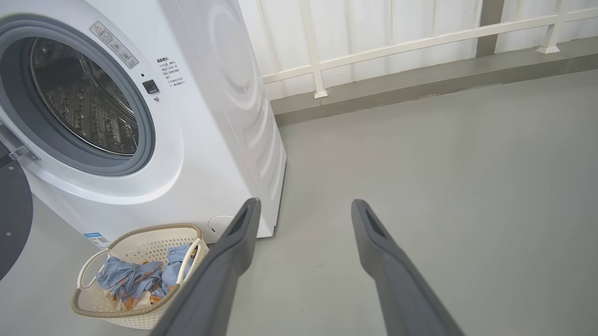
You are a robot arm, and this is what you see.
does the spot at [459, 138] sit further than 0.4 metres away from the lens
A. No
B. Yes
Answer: B. Yes
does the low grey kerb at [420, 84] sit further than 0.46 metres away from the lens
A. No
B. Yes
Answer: B. Yes
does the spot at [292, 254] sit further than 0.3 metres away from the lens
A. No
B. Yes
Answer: B. Yes
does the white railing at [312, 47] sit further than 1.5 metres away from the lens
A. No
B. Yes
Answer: A. No
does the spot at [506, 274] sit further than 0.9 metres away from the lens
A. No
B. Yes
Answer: A. No
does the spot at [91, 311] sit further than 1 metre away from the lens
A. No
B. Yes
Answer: A. No
